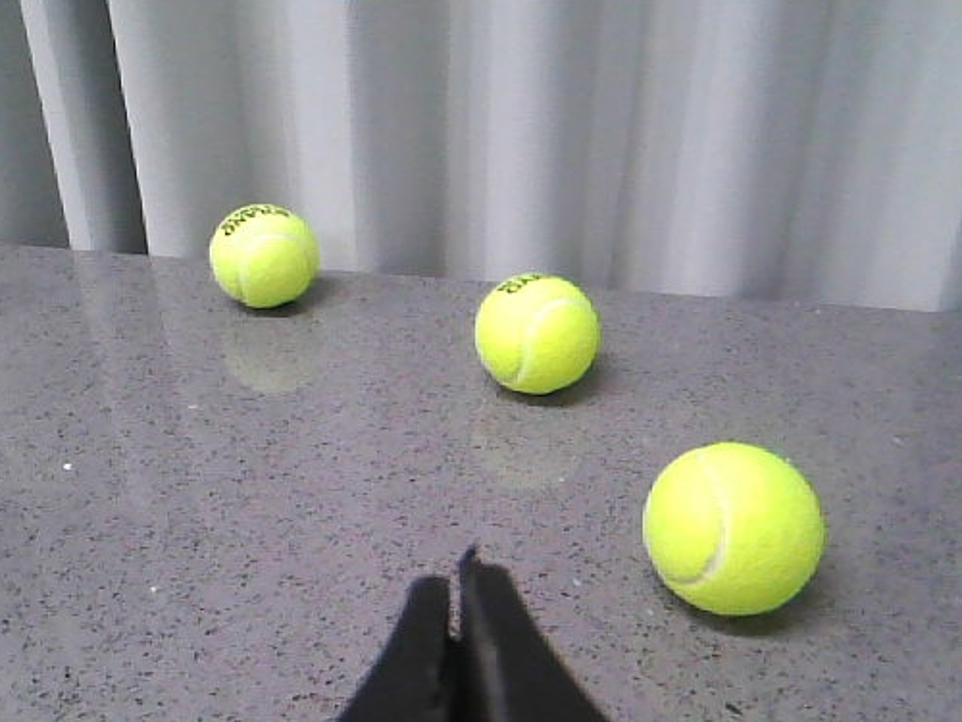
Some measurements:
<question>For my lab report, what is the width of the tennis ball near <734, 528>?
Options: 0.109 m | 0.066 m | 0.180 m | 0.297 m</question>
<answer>0.066 m</answer>
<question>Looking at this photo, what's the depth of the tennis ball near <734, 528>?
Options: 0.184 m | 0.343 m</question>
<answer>0.343 m</answer>
